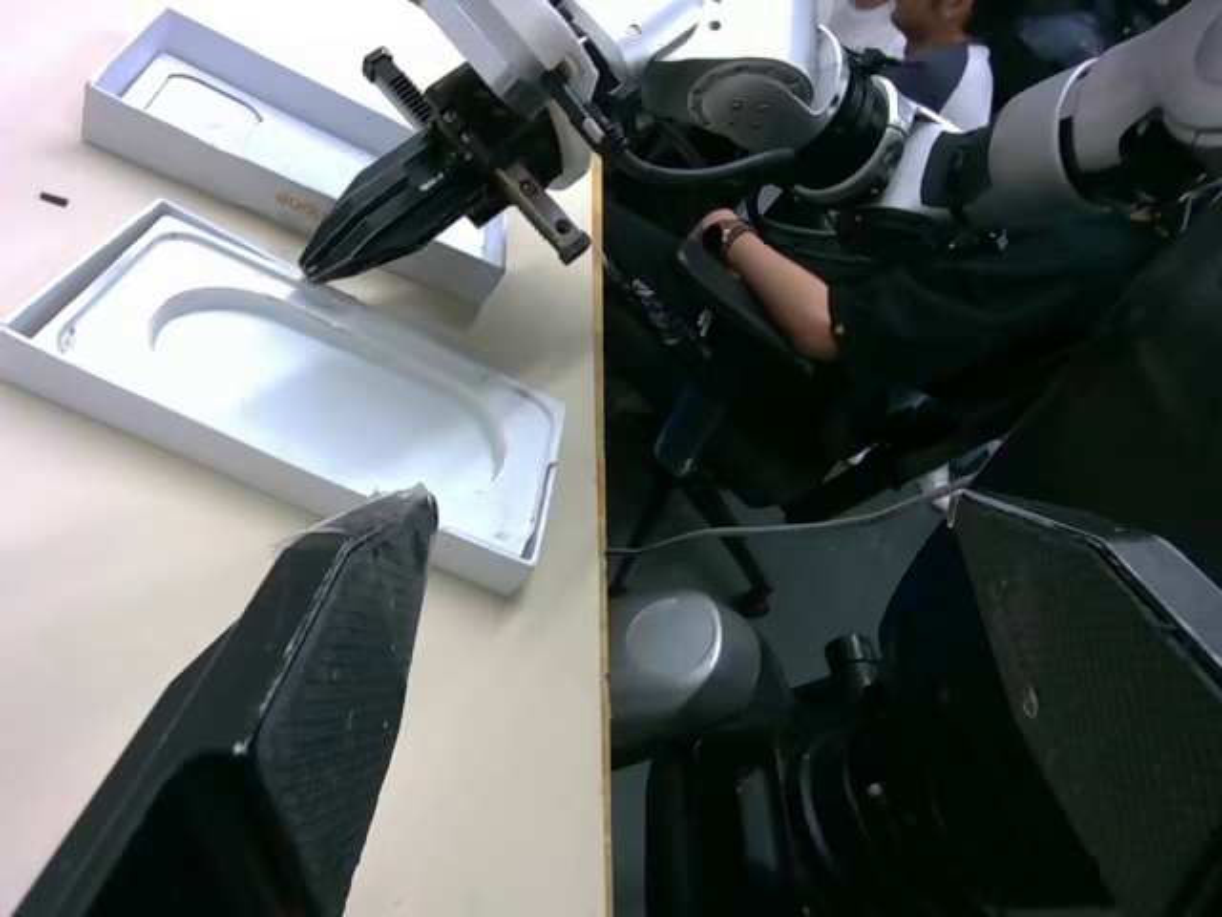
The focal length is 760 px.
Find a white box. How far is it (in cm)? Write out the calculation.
Position in the image: (184, 339)
Endpoints: (57, 278), (551, 497)
Size in the image = sqrt((551 - 57)**2 + (497 - 278)**2) = 540 px
Physical size ~ 18.2 cm
Distance = focal length * physical size / size in the image = 760 * 18.2 / 540 = 25.6 cm
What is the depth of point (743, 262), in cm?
93.0
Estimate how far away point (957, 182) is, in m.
0.376
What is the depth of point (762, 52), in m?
0.300
